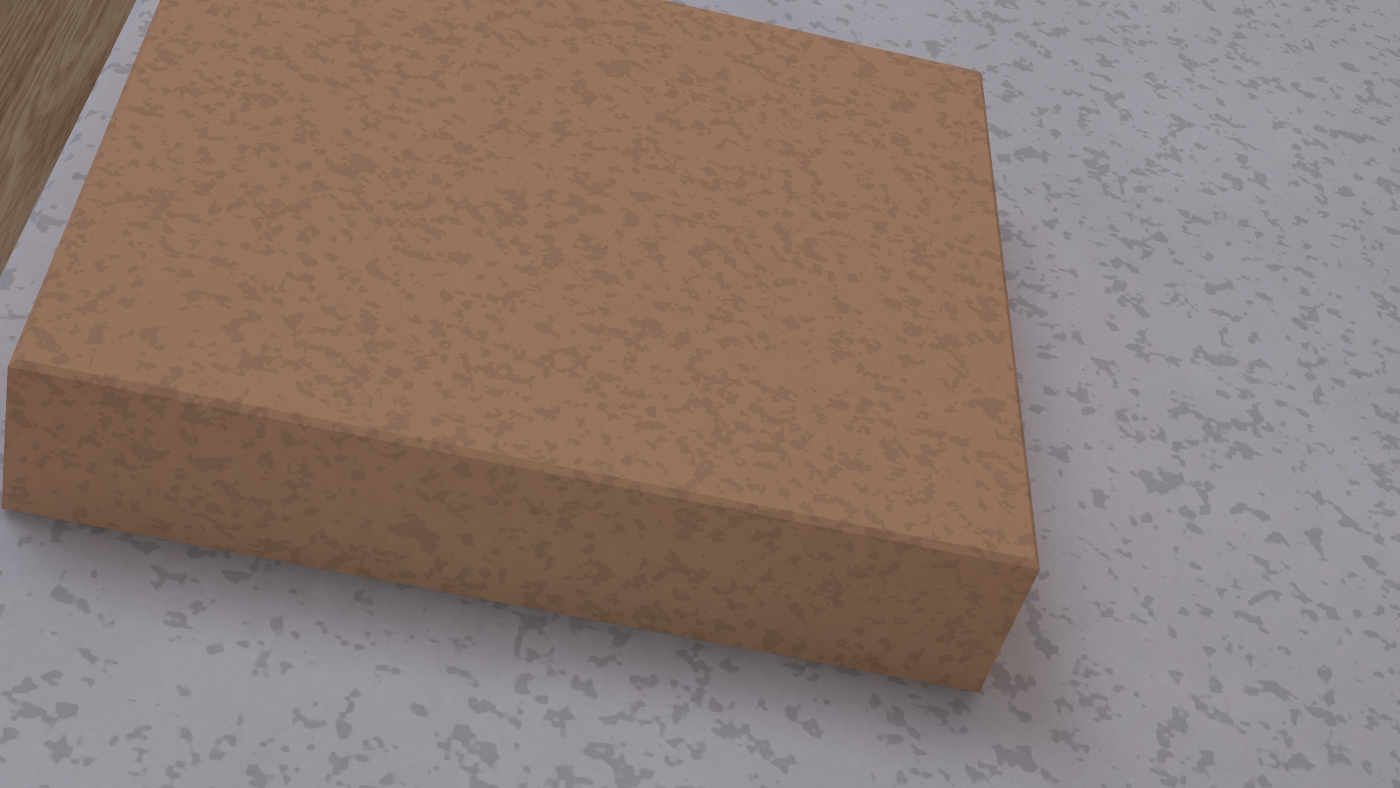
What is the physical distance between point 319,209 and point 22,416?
5.1 cm

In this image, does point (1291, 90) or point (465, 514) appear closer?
point (465, 514)

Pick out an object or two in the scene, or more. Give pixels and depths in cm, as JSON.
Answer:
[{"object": "box", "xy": [549, 322], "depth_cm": 29.1}]

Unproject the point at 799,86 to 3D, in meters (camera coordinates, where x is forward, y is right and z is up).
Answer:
(0.348, 0.016, 0.049)

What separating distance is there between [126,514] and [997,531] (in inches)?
4.35

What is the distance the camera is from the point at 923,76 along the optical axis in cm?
35.9

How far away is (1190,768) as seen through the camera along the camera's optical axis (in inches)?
11.61

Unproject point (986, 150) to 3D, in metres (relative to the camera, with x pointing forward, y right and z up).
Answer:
(0.347, 0.045, 0.038)

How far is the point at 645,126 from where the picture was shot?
0.330 m

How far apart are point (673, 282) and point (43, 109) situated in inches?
48.93

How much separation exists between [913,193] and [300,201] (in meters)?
0.094

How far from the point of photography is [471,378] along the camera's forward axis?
0.279 m

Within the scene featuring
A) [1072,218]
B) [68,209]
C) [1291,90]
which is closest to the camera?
[68,209]

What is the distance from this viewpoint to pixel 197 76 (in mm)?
312

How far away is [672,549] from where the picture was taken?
0.279 m

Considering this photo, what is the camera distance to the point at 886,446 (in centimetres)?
28.8

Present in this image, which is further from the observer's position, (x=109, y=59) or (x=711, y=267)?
(x=109, y=59)

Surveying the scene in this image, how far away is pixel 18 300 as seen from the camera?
0.308m
